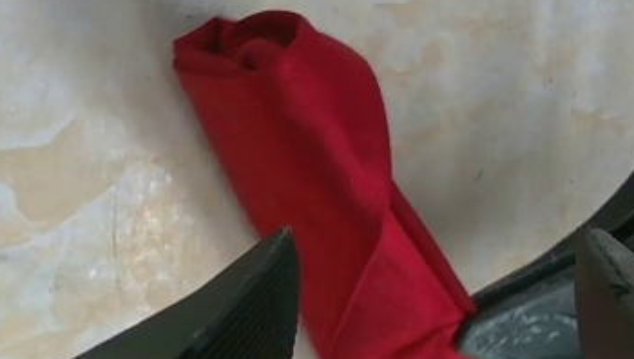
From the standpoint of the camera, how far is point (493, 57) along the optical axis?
35.4 cm

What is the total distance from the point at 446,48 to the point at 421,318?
12.7 cm

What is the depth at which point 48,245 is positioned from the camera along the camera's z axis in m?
0.26

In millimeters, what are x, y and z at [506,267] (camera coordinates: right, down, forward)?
(97, 45, 391)

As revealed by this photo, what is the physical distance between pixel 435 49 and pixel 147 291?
15.2 cm

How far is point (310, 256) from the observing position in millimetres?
262

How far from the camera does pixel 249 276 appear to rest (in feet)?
0.40

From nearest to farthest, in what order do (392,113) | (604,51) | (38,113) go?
(38,113) → (392,113) → (604,51)

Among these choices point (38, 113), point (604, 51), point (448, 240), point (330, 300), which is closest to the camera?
point (38, 113)

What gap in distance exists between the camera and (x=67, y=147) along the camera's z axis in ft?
0.84

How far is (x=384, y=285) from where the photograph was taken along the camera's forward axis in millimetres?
258

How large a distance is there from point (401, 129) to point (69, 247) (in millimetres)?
139

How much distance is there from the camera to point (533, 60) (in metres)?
0.37

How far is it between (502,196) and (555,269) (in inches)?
4.28

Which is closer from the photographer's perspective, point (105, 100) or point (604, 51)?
point (105, 100)

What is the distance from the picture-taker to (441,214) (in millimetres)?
356

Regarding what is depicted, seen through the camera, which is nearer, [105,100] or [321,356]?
[105,100]

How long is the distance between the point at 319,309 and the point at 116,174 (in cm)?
8.1

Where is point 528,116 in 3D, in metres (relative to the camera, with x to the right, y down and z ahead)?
(0.105, -0.031, 0.376)

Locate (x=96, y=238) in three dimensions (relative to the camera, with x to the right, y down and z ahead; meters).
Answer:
(-0.070, 0.019, 0.268)

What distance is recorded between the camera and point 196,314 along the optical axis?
0.348 feet

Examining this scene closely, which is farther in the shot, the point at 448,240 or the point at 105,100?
the point at 448,240

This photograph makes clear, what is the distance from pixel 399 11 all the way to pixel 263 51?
0.369 feet
